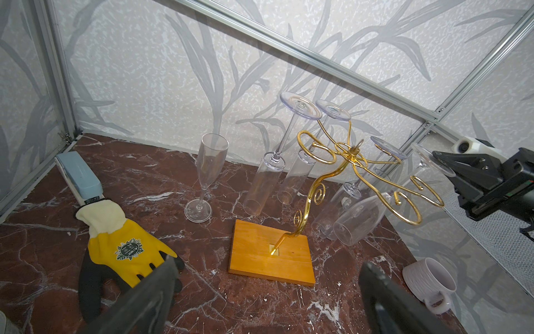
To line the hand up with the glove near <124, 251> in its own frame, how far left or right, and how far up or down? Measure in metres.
Left 0.258 metres, then down 0.195 metres.
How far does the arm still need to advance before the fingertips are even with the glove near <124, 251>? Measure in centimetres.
17.5 centimetres.
